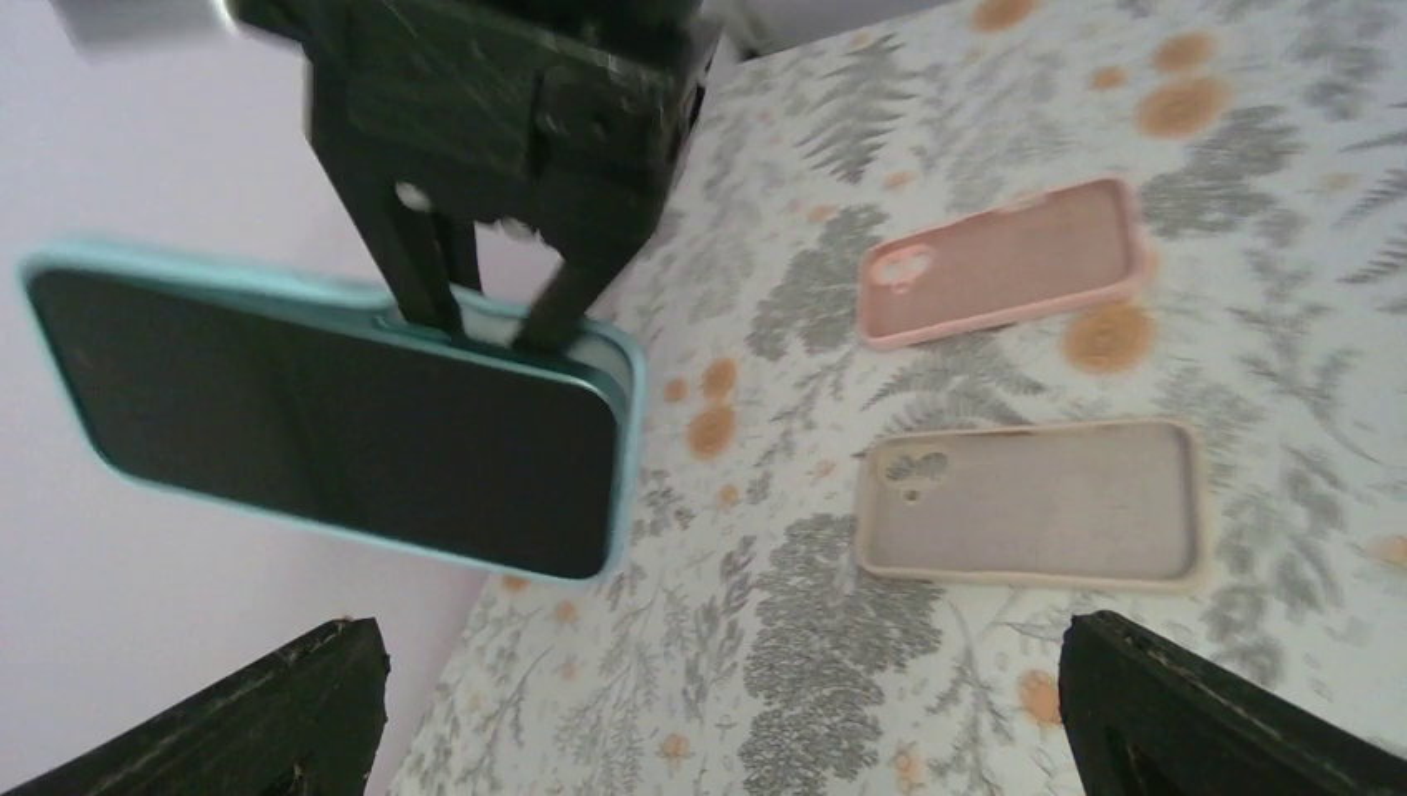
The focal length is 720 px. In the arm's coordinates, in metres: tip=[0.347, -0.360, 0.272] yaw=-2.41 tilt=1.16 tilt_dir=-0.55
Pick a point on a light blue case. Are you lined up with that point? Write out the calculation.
Light blue case: at (251, 282)
Spot straight below the gripper: below the picture
Gap right in the picture ≈ -0.097 m
Gap up in the picture ≈ 0.088 m
Picture right, in the arm's axes = (cos(yaw), sin(yaw)) = (cos(-2.41), sin(-2.41)) = (-0.744, -0.668)
Picture up, in the arm's axes = (-sin(yaw), cos(yaw)) = (0.668, -0.744)
Move = gap right * picture right + gap up * picture up = -0.097 * (-0.744, -0.668) + 0.088 * (0.668, -0.744) = (0.131, -0.001) m
Target = tip + move = (0.347, -0.360) + (0.131, -0.001) = (0.478, -0.361) m
Length of the move = sqrt(0.131^2 + (-0.001)^2) = 0.131 m
Lined up (within 0.02 m)? 0.131 >= 0.02, so no
